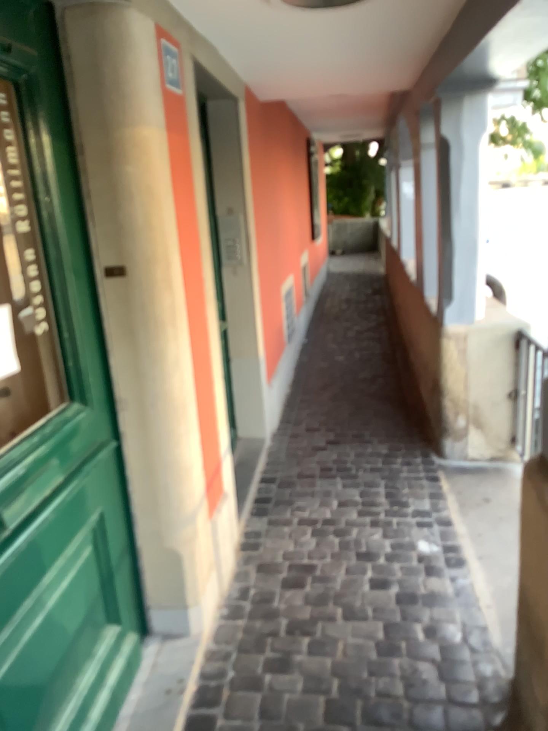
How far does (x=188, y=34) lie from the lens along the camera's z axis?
2.12 meters

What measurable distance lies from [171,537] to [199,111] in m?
2.02

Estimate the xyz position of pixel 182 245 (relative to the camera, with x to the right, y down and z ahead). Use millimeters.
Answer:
(-308, -392, 1983)

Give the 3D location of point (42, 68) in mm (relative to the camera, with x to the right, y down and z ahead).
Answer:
(-572, -725, 1466)

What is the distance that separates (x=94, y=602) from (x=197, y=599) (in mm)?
494

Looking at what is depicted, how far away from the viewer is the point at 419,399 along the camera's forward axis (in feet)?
13.1

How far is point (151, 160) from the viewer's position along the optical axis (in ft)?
5.59

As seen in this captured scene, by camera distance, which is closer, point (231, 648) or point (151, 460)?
point (151, 460)

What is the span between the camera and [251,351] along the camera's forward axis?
348 centimetres

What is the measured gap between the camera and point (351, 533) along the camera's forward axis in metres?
2.65

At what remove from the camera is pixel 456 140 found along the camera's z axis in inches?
113

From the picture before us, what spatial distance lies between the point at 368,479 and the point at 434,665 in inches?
51.2

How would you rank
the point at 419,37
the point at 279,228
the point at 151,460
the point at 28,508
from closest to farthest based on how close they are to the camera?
1. the point at 28,508
2. the point at 151,460
3. the point at 419,37
4. the point at 279,228

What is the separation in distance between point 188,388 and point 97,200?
2.18 ft

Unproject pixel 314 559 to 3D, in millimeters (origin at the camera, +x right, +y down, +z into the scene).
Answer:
(161, 815, 2473)

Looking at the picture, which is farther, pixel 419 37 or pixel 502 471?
pixel 502 471

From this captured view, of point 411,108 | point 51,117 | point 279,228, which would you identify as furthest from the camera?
point 279,228

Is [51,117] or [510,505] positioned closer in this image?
[51,117]

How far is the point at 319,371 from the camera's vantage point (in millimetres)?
4910

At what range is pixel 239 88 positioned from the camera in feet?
10.3

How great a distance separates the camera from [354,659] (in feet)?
6.28

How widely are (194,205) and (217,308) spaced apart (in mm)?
467

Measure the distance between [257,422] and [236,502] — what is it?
81 centimetres
